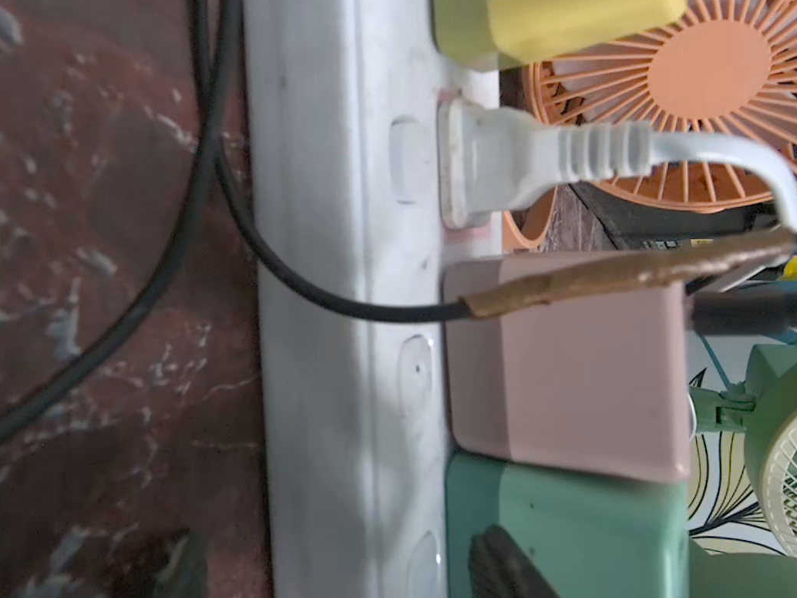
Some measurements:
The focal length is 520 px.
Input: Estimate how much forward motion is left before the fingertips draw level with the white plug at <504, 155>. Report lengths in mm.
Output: Around 46 millimetres to go.
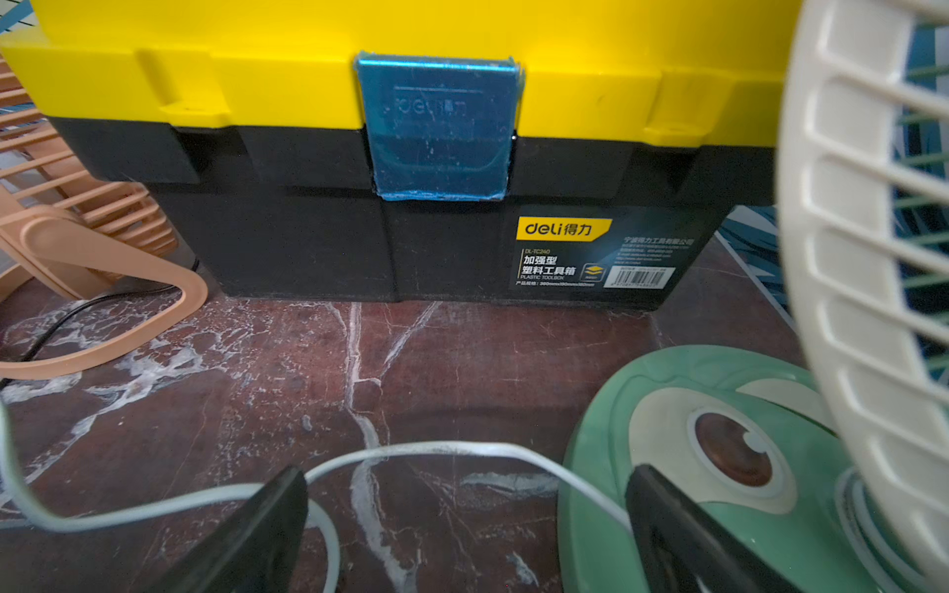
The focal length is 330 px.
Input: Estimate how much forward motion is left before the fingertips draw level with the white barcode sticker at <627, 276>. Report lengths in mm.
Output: Around 144 millimetres to go.
